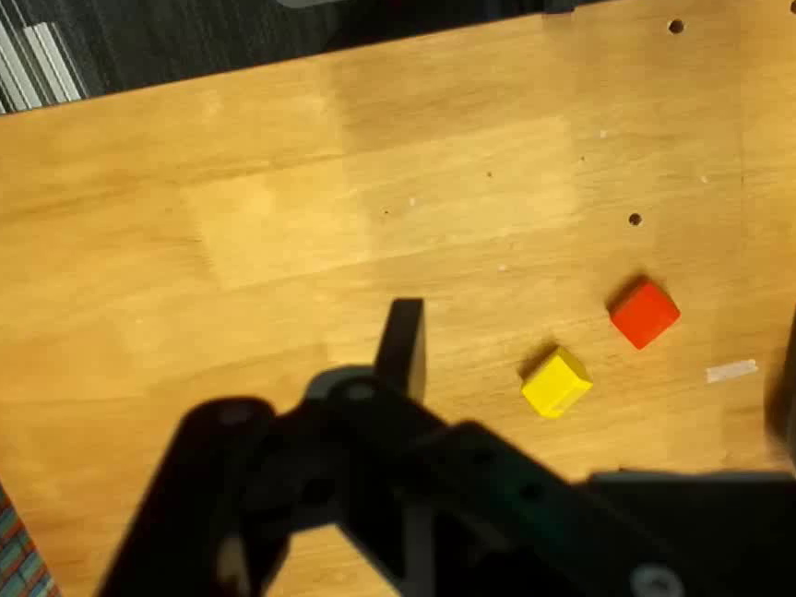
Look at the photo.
Prompt: From this view, does the red block near (643,314) appear narrower than 2 centimetres? Answer yes or no.
Response: no

Prompt: Given a 7.9 centimetres finger opening, is the yellow five-sided block near (557,383) too wide? Answer yes or no.
Response: no

Prompt: the move from the yellow five-sided block near (557,383) to the red block near (643,314) in camera left/right, up/down, forward/back? [cm]
Response: right 6.2 centimetres, up 5.2 centimetres, back 0.7 centimetres

